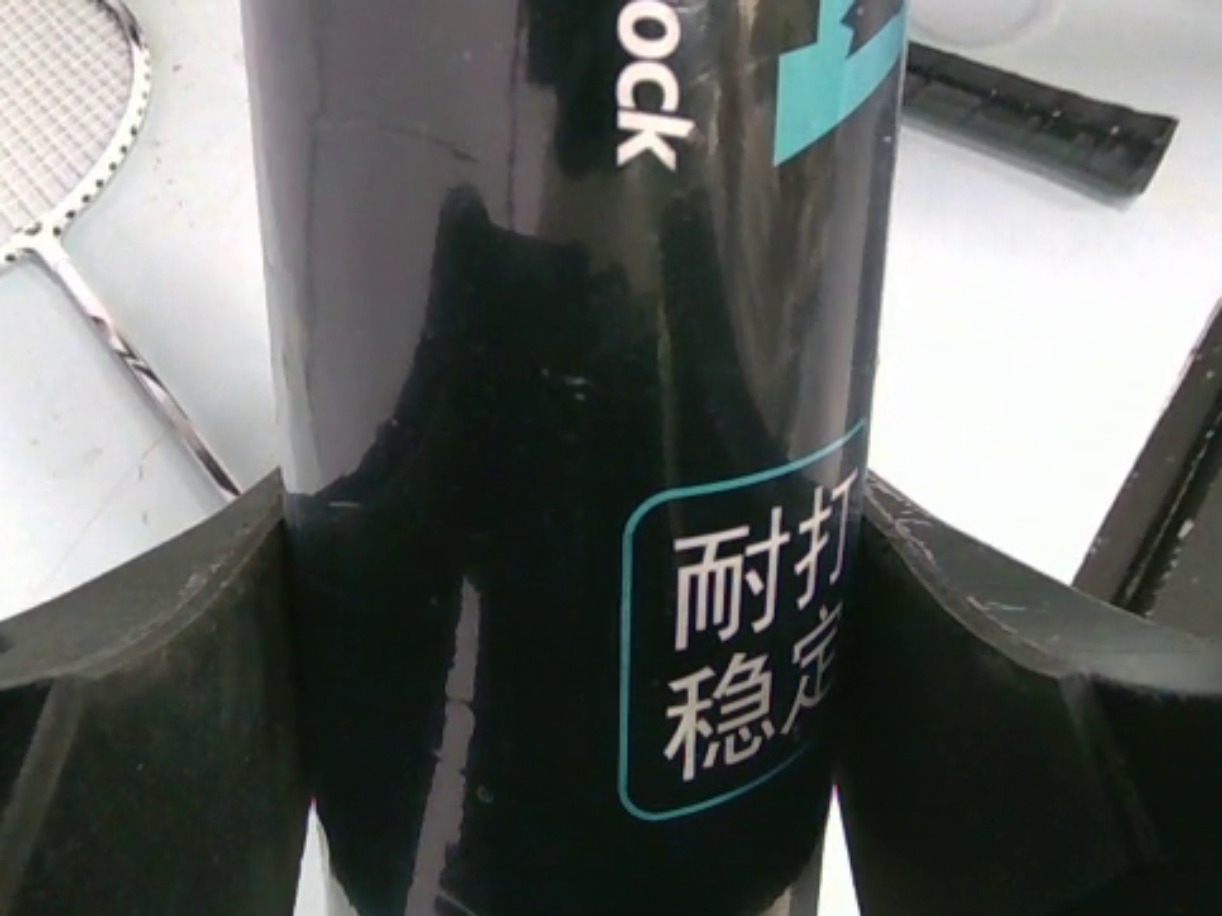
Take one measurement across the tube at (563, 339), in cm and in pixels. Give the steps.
True span: about 5.7 cm
Opposite edges: (274, 339), (874, 339)
Span in the image = 874 - 274 = 600 px
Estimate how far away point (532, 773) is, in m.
0.090
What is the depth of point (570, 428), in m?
0.080
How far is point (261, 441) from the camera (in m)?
0.385
